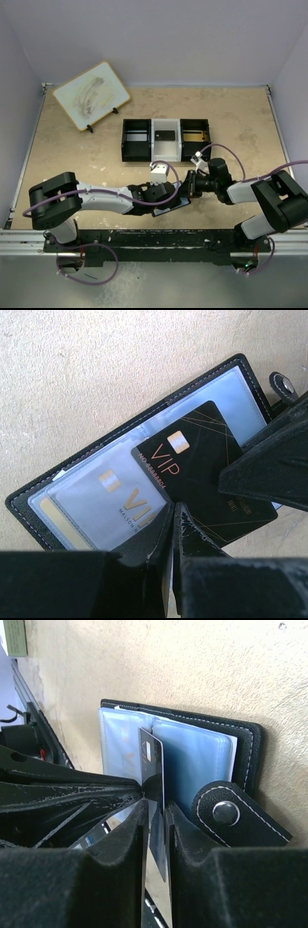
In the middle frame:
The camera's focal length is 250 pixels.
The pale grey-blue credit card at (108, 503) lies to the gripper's left.
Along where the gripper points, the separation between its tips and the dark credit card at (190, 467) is 15 mm.
